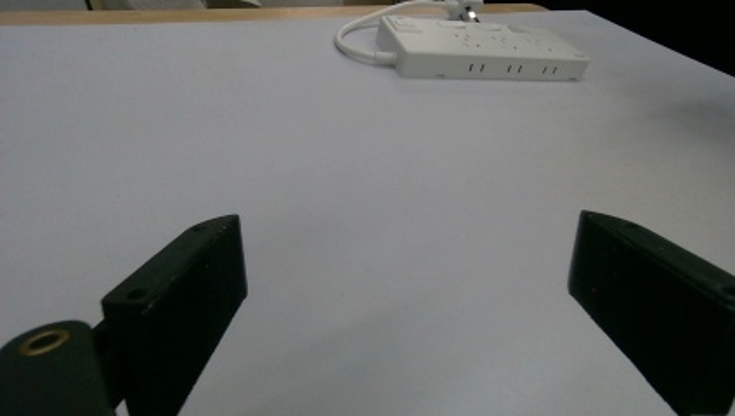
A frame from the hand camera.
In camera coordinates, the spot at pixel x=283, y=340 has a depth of 15.9 centimetres.
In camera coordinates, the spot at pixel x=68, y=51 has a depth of 29.8 centimetres.
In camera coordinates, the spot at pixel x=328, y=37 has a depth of 39.6 centimetres.
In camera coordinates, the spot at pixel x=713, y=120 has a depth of 39.1 centimetres.
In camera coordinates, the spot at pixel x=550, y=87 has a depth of 39.0 centimetres.
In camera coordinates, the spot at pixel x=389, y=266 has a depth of 19.6 centimetres.
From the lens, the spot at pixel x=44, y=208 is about 18.9 centimetres away.
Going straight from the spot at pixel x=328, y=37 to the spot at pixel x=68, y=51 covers 22.7 centimetres.
